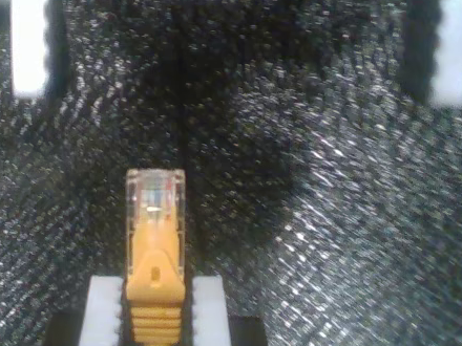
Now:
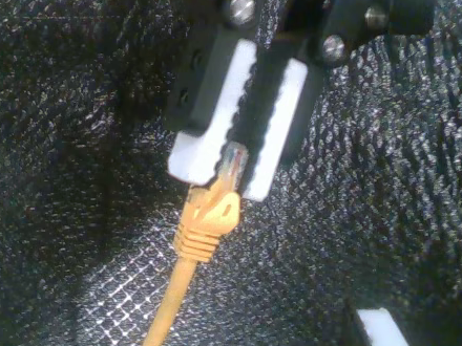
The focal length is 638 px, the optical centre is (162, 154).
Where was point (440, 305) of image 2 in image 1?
out of view
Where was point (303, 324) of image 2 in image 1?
[435, 286]
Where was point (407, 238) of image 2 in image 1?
out of view
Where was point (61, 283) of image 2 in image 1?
hidden
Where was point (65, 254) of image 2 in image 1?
hidden
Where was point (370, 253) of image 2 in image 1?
out of view
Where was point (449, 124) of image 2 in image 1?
out of view
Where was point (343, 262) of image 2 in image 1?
out of view
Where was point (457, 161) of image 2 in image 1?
out of view
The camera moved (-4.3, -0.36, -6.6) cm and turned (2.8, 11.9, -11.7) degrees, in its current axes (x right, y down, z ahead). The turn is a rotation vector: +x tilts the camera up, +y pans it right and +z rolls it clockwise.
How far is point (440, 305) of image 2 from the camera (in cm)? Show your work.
Same point in image 1: out of view, so can't triangulate
Depth by eye ≈ 47.2 cm
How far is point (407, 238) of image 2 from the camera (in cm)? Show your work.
Same point in image 1: out of view, so can't triangulate
Depth by eye ≈ 47.3 cm
